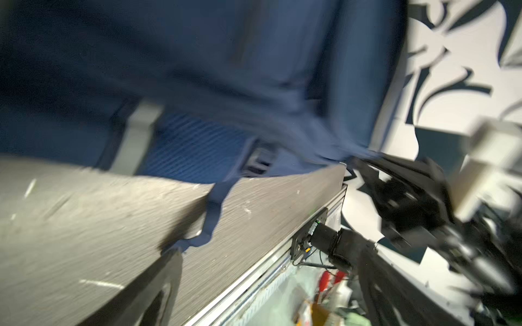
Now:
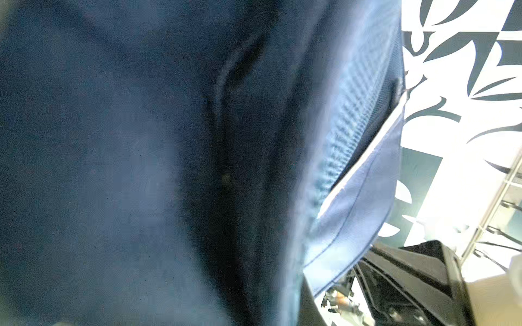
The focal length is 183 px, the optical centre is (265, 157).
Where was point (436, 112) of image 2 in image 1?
[462, 85]
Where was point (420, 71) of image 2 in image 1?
[440, 43]
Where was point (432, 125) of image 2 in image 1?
[459, 99]
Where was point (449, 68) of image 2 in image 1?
[474, 35]
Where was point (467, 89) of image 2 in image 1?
[498, 54]
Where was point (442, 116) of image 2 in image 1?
[469, 88]
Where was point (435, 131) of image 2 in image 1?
[463, 106]
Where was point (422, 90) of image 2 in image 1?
[444, 63]
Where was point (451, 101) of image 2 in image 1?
[479, 70]
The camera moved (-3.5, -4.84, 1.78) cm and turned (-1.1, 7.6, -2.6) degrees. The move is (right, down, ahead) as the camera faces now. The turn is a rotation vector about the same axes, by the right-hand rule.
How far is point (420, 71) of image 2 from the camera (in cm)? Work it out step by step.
In image 1: (440, 43)
Lens distortion: small, but non-square pixels can throw off triangulation
Estimated depth ≈ 56.9 cm
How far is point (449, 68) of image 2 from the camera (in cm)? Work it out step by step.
In image 1: (474, 35)
Lens distortion: small, but non-square pixels can throw off triangulation
Estimated depth ≈ 53.4 cm
